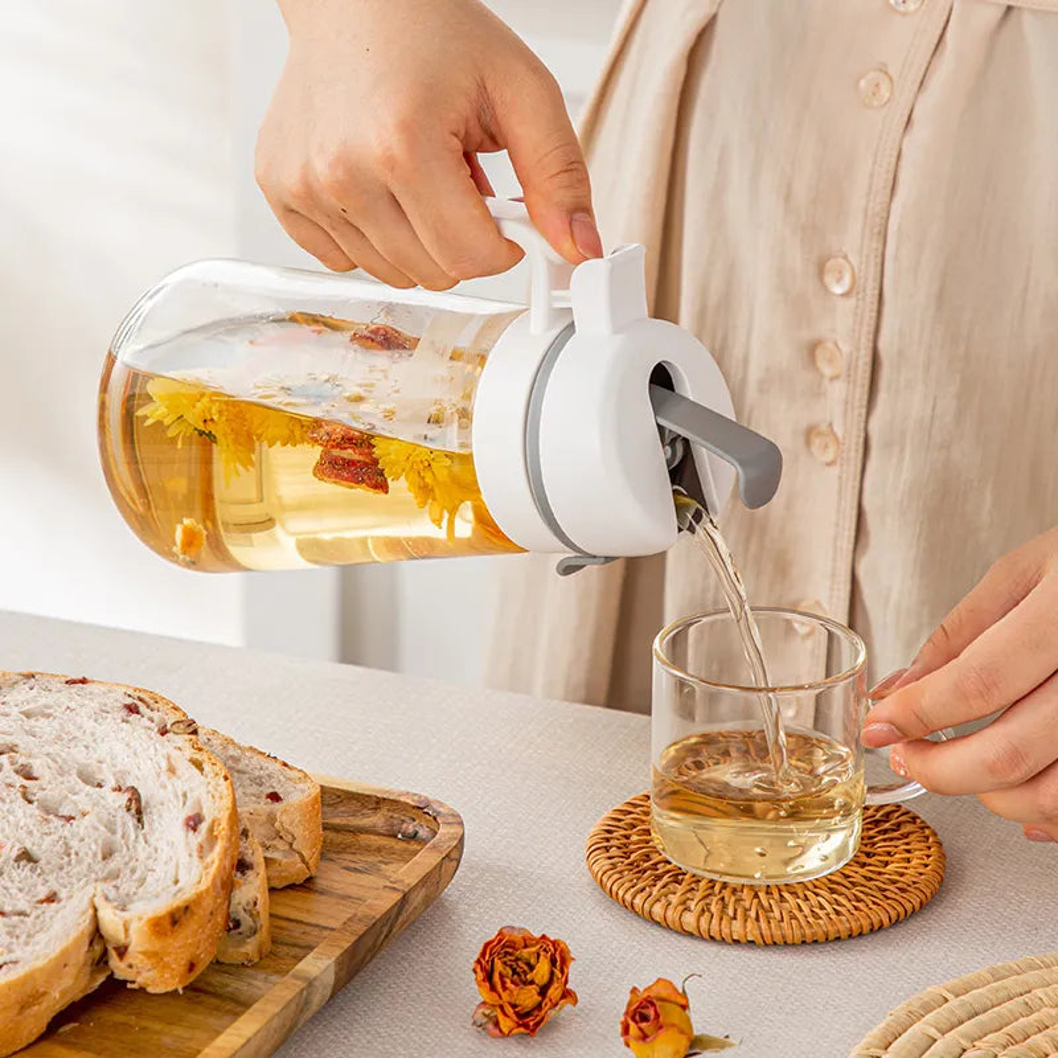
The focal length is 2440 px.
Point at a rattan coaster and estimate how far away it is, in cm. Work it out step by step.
Location: (773, 907)
Edge pixels: (593, 876), (939, 884)
Apparent span = √((939 − 593)² + (884 − 876)²) = 346 px
True span ≈ 12.4 cm
Depth = focal length × true span ÷ apparent span = 2440 × 12.4 ÷ 346 = 87.4 cm
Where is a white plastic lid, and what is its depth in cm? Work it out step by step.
Location: (589, 409)
Edge pixels: (520, 205), (597, 554)
Apparent span = √((597 − 520)² + (554 − 205)²) = 357 px
True span ≈ 11.6 cm
Depth = focal length × true span ÷ apparent span = 2440 × 11.6 ÷ 357 = 79.3 cm
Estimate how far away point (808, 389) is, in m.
1.06
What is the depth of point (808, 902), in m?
0.87
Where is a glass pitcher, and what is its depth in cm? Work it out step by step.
Location: (411, 417)
Edge pixels: (99, 417), (776, 454)
Apparent span = √((776 − 99)² + (454 − 417)²) = 678 px
True span ≈ 23.7 cm
Depth = focal length × true span ÷ apparent span = 2440 × 23.7 ÷ 678 = 85.3 cm
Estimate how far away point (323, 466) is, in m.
0.86
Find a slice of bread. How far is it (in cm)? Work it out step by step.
Location: (274, 807)
Edge pixels: (205, 728), (312, 873)
Apparent span = √((312 − 205)² + (873 − 728)²) = 180 px
True span ≈ 6.5 cm
Depth = focal length × true span ÷ apparent span = 2440 × 6.5 ÷ 180 = 88.1 cm
